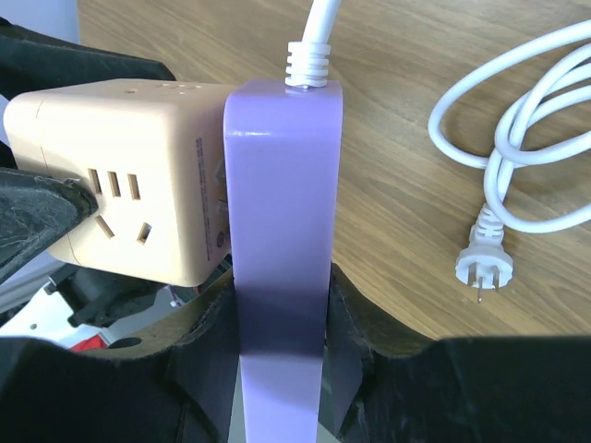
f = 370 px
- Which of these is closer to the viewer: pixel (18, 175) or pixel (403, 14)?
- Pixel (18, 175).
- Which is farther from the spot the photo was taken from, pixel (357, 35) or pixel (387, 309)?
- Pixel (387, 309).
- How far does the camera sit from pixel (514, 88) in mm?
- ~206 mm.
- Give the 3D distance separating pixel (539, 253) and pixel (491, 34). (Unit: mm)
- ~137 mm.
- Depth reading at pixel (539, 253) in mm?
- ~232 mm.
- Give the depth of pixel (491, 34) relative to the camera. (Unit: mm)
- ~203 mm.
